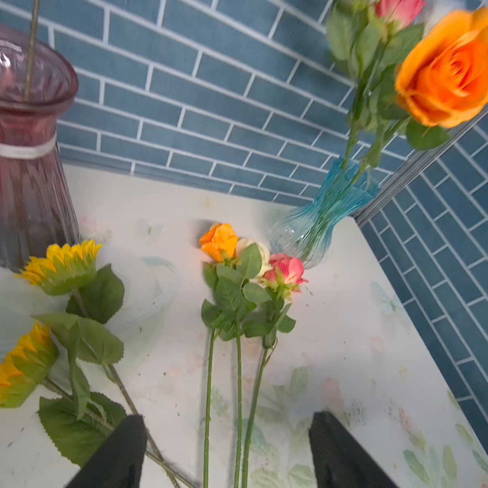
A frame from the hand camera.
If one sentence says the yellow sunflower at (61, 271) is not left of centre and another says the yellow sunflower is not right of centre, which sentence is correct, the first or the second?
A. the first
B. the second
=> B
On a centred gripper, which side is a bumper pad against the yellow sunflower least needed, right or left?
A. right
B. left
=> A
